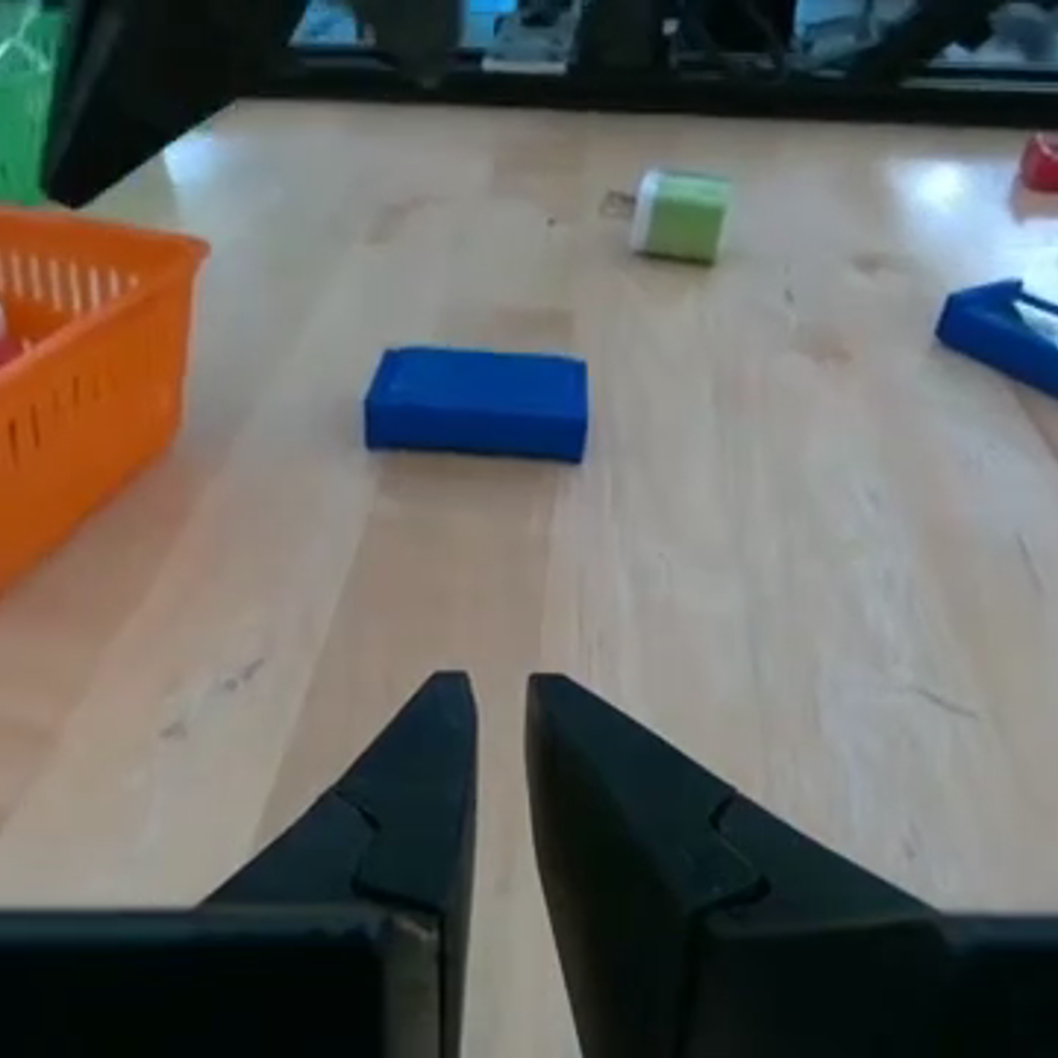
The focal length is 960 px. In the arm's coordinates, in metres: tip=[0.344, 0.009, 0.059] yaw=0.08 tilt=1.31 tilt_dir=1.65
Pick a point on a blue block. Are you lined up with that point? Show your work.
Blue block: pixel (477, 404)
Going straight down, the gripper lands at: (471, 1005)
Offset right in the image ≈ 0.009 m
Offset up in the image ≈ 0.157 m
Image right, in the arm's axes = (cos(yaw), sin(yaw)) = (cos(0.08), sin(0.08)) = (0.997, 0.080)
Image up, in the arm's axes = (-sin(yaw), cos(yaw)) = (-0.080, 0.997)
Move = offset right × image right + offset up × image up = 0.009 × (0.997, 0.080) + 0.157 × (-0.080, 0.997) = (-0.004, 0.157) m
Target = tip + move = (0.344, 0.009) + (-0.004, 0.157) = (0.340, 0.166) m
Distance to move = √((-0.004)² + 0.157²) = 0.157 m
Lined up (within 0.02 m)? 0.157 ≥ 0.02, so no
